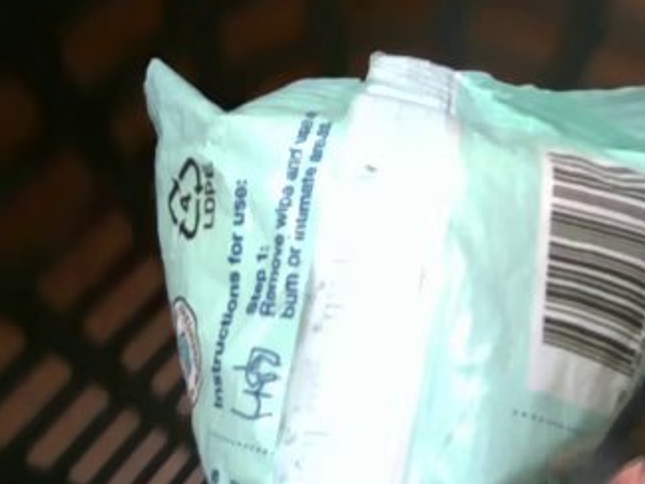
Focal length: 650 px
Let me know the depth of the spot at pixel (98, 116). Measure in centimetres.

The spot at pixel (98, 116) sits about 14.9 cm away.

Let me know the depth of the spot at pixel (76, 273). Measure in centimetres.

The spot at pixel (76, 273) sits about 16.7 cm away.

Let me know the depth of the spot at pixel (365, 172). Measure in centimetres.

The spot at pixel (365, 172) sits about 7.1 cm away.

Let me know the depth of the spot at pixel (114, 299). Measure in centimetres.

The spot at pixel (114, 299) sits about 18.2 cm away.

